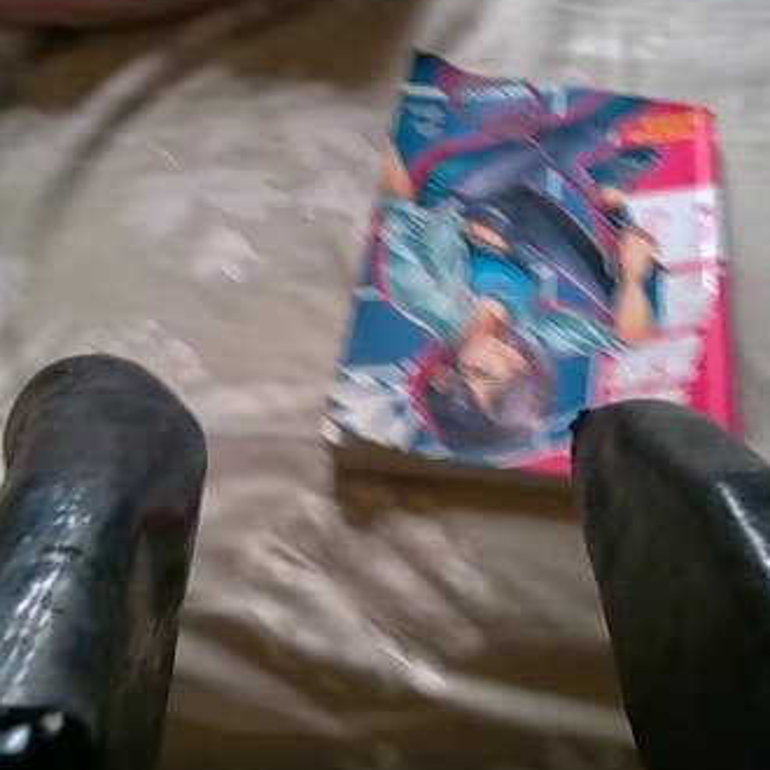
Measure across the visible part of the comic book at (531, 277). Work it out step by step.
Actual span ≈ 14.0 cm
Endpoints: (367, 245), (729, 317)
Span in pixels = √((729 − 367)² + (317 − 245)²) = 369 px
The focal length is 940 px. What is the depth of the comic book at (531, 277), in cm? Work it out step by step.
Depth = focal length × actual span / span in pixels = 940 × 14.0 / 369 = 35.7 cm
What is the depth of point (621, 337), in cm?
34.5
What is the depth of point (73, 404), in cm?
8.6
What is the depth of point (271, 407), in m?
0.34
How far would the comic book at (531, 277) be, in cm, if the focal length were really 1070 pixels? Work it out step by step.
Depth = focal length × actual span / span in pixels = 1070 × 14.0 / 369 = 40.6 cm
